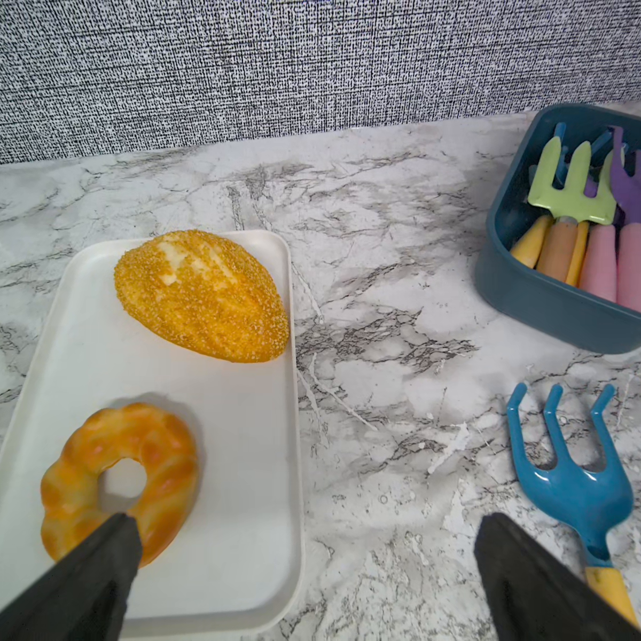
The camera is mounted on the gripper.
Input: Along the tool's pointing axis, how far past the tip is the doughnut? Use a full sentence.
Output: The along-axis distance from the fingertips to the doughnut works out to 5 inches.
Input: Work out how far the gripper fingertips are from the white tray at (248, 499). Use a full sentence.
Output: Right now, the white tray is 7 inches from the gripper tips.
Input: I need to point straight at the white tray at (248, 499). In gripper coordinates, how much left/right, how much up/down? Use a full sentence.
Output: Aligning the claw with the white tray at (248, 499) in the gripper frame takes 1 inch left and 5 inches down.
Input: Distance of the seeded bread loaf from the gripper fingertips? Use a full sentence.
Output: From the end effector fingertips to the seeded bread loaf it is 8 inches.
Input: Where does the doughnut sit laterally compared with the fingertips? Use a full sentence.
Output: Taken left-right from the claw, the doughnut is located 5 inches left.
